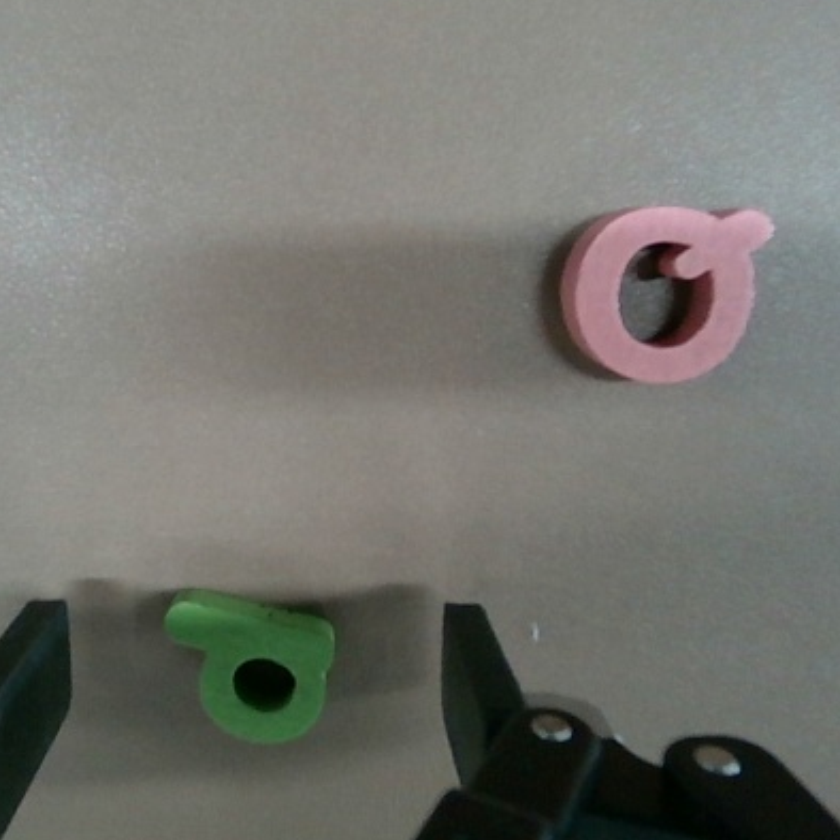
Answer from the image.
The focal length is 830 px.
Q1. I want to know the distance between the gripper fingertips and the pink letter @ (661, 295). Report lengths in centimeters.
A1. around 10.7 centimetres

